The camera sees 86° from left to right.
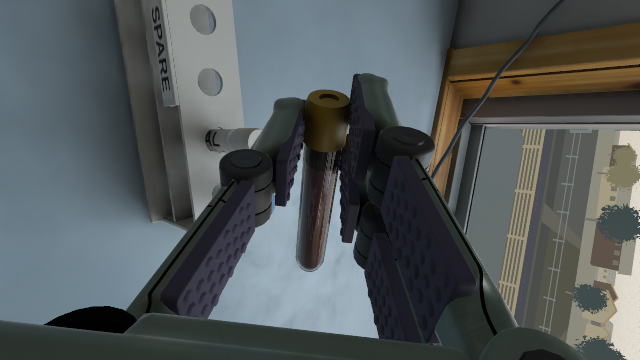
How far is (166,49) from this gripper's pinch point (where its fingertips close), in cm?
14.4

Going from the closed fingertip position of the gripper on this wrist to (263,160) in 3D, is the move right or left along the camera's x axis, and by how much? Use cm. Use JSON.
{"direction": "left", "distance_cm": 1.8}

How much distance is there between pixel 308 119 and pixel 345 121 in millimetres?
14

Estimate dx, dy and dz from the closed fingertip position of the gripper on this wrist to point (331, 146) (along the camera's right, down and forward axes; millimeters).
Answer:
(3, 1, 5)

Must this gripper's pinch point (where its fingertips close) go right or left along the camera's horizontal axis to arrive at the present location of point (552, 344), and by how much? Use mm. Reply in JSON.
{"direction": "right", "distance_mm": 29}

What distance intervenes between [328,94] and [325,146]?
2.1cm

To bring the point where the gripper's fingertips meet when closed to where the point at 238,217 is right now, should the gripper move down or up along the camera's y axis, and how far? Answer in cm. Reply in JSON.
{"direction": "down", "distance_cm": 2.4}

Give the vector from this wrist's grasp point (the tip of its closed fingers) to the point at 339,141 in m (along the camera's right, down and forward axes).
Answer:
(0.006, -0.001, 0.005)

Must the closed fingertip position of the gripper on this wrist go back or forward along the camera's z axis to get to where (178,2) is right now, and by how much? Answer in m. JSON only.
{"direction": "forward", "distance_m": 0.084}

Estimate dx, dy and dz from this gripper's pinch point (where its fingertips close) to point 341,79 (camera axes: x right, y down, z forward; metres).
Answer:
(0.025, -0.111, 0.296)

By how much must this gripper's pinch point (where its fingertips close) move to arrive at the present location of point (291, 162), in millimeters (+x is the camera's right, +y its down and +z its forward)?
(-10, 9, -27)

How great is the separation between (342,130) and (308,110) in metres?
0.015

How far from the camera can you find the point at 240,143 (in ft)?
0.688

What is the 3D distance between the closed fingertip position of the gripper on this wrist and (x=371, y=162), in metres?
0.029

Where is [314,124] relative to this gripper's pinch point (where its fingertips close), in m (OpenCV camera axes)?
(-0.004, -0.007, 0.000)

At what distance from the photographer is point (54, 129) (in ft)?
0.725

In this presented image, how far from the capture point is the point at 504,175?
5.488 metres

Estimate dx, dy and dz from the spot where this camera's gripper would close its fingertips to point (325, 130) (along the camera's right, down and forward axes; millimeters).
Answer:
(0, -4, 0)

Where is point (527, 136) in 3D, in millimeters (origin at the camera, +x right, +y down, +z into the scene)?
(10549, -2211, 17334)

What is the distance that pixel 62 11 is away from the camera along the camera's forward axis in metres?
0.218
